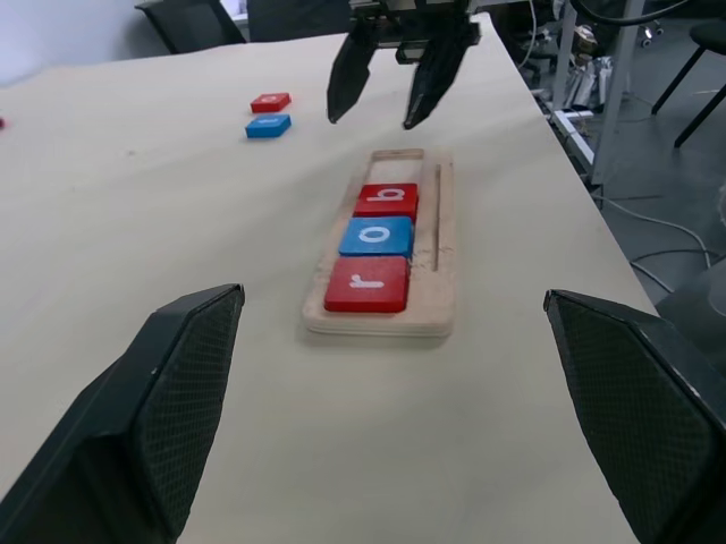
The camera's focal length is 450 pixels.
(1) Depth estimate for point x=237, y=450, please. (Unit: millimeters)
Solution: Estimated at 117 millimeters.
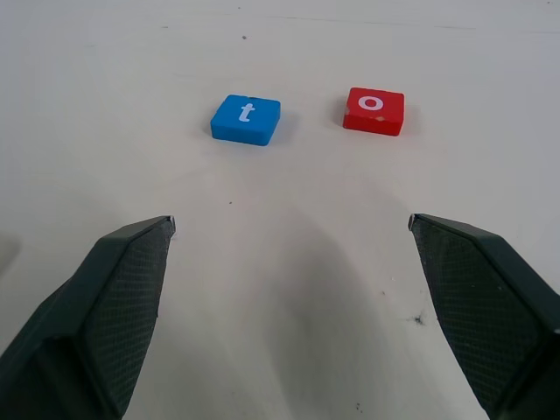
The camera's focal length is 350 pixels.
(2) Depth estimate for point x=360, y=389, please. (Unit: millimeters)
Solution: Estimated at 101 millimeters.
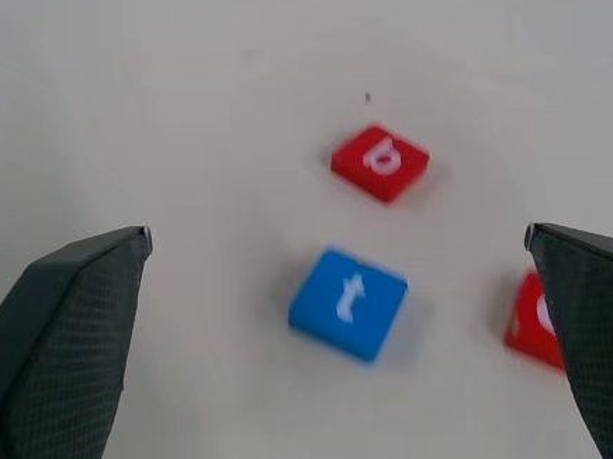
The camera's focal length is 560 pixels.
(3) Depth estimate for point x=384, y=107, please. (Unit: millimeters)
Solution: Estimated at 261 millimeters.
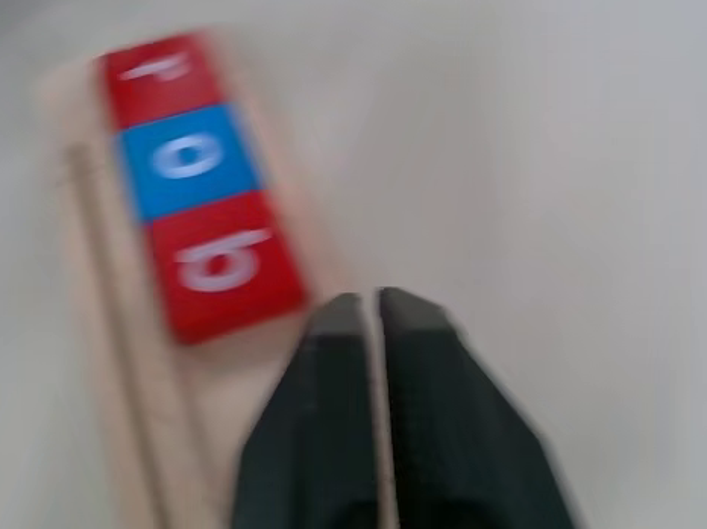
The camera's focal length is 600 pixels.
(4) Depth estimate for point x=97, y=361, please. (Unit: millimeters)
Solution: Estimated at 124 millimeters.
